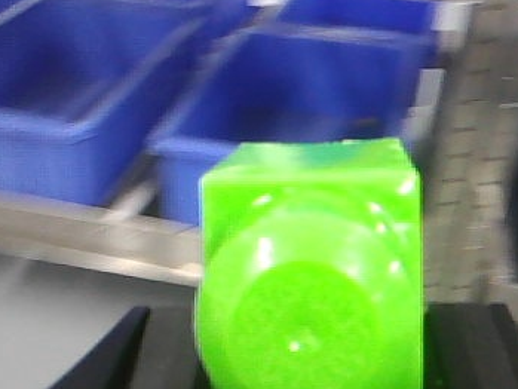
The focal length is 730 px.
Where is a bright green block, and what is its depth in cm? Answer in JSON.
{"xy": [309, 318], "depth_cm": 9.9}
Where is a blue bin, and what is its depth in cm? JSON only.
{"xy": [288, 88], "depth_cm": 154.6}
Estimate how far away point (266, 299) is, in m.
0.099
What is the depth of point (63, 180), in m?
1.218
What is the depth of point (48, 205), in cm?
125.2
